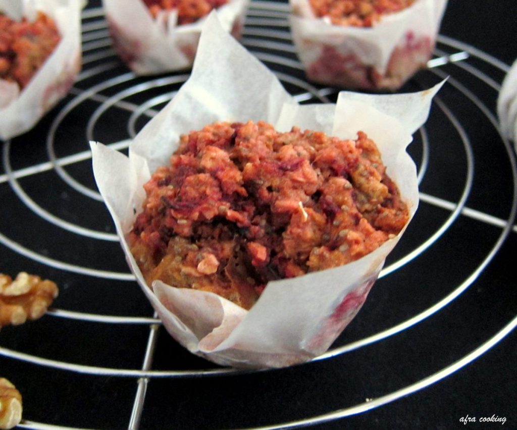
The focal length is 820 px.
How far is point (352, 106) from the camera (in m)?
0.208
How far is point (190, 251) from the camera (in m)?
0.178
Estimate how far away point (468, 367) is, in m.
0.197
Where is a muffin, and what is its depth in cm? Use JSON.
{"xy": [256, 209], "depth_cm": 18.1}
